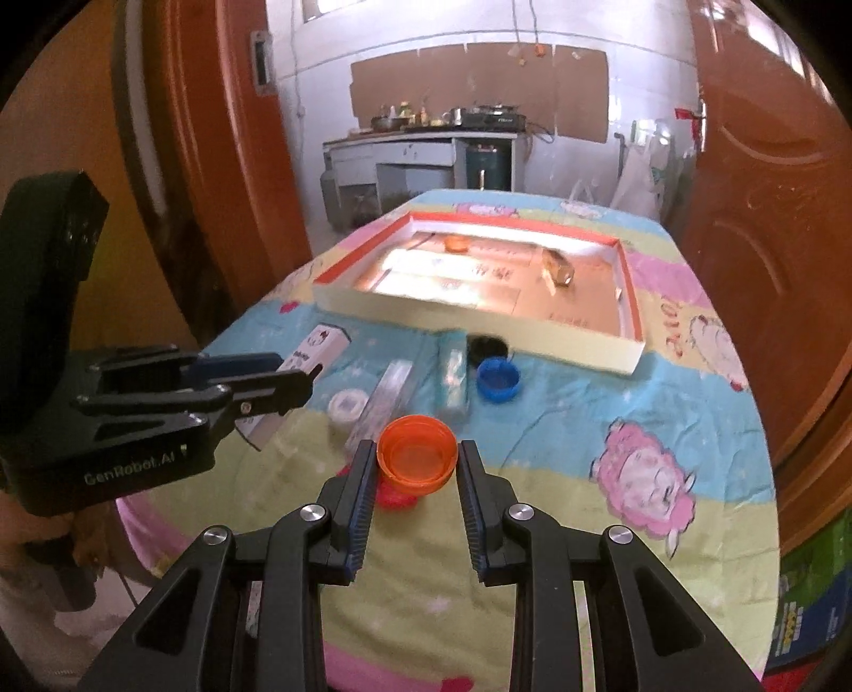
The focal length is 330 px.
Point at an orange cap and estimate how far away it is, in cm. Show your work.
Pixel: (418, 450)
Edges: (417, 415), (417, 495)
Size in the image = 495 - 415 = 80 px
True size: about 2.9 cm
Depth = focal length * true size / size in the image = 330 * 2.9 / 80 = 12.0 cm
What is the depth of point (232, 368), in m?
0.154
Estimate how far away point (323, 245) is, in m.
2.209
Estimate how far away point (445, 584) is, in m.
0.135
